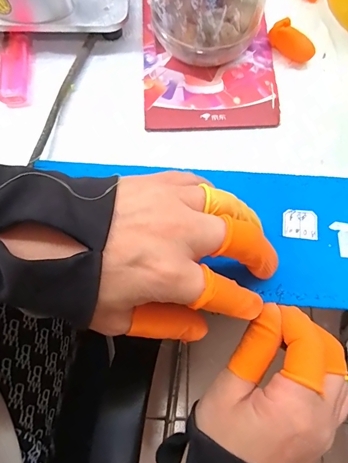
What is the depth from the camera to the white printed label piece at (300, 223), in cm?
20.7
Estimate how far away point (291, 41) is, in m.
0.239
